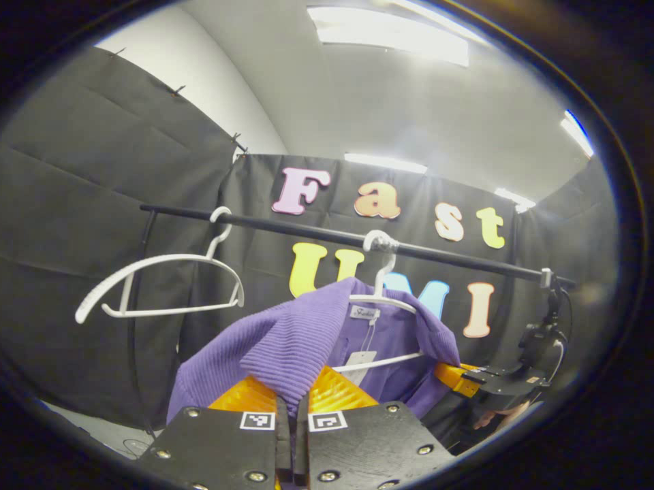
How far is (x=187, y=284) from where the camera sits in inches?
36.73

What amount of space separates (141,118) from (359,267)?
4.335 ft

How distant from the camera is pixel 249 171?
1.18 m

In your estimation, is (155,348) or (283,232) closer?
(283,232)

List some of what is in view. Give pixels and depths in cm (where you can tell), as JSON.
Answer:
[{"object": "black upright post", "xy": [131, 332], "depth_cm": 30.6}, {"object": "empty white hanger", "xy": [162, 286]}, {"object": "black rail", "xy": [326, 235], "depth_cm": 29.3}, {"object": "purple ribbed garment", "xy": [292, 340]}]

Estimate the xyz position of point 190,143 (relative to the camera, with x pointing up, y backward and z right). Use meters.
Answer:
(0.645, -0.895, -0.711)

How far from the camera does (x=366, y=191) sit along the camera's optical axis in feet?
3.66

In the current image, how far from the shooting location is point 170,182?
81.2cm

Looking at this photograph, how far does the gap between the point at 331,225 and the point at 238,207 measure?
0.51 metres

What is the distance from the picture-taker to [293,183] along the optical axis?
1.15 metres

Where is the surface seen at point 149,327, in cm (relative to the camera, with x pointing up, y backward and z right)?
(-45.6, -70.0, -81.2)

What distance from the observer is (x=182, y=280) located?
90.3 cm

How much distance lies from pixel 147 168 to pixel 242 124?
4.722ft

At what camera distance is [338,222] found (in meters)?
1.09

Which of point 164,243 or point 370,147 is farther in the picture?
point 370,147

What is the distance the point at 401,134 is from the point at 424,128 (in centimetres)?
33.9

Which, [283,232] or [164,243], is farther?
[164,243]

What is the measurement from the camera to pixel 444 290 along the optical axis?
0.84m
